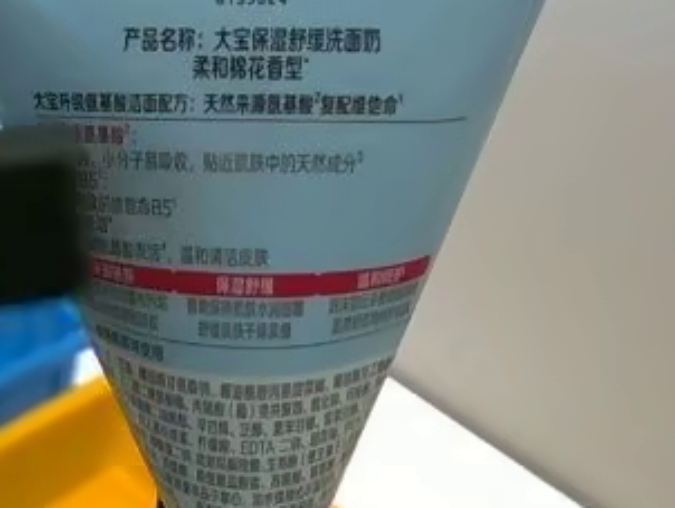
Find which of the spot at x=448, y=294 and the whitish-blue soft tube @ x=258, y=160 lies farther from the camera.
spot at x=448, y=294
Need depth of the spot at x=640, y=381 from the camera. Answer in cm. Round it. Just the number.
53
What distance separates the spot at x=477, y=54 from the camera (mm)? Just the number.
103
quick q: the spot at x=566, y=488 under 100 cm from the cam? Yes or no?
yes
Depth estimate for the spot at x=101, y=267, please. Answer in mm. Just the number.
107
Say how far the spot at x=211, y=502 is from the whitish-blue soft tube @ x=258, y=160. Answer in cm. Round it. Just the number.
5
